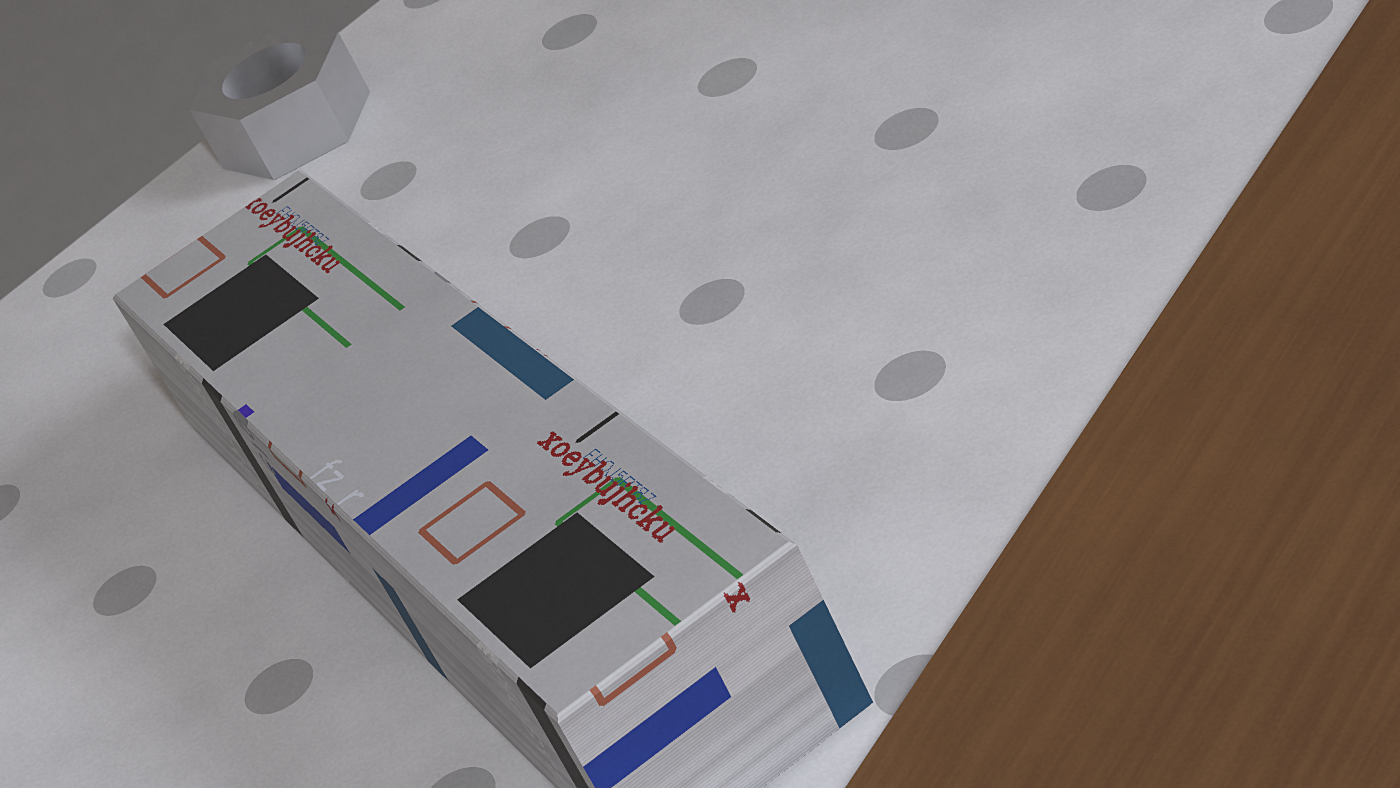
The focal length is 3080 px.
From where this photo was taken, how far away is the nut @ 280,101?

66.8 centimetres.

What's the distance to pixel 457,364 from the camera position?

52.7 centimetres.

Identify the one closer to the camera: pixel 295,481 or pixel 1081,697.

Pixel 1081,697.

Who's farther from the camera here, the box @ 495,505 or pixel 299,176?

Pixel 299,176.

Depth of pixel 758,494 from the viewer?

52.8 centimetres.

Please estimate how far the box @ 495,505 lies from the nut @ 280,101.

20.3 centimetres.

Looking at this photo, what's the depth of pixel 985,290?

54.8 centimetres.

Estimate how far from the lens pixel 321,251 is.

57.3 centimetres.

